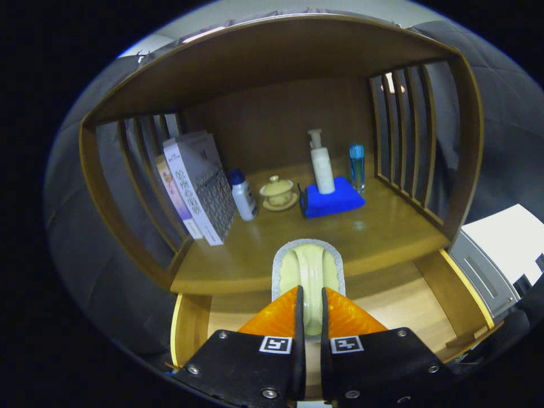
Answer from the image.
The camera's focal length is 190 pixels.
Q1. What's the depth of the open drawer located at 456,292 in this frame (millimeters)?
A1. Maybe 147 millimeters.

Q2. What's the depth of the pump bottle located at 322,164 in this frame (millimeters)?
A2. Maybe 414 millimeters.

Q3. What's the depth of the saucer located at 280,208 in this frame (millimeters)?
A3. Maybe 432 millimeters.

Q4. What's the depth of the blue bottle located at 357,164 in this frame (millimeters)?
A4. Maybe 390 millimeters.

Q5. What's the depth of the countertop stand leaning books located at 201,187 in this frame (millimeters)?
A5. Maybe 342 millimeters.

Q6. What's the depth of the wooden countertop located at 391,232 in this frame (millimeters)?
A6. Maybe 278 millimeters.

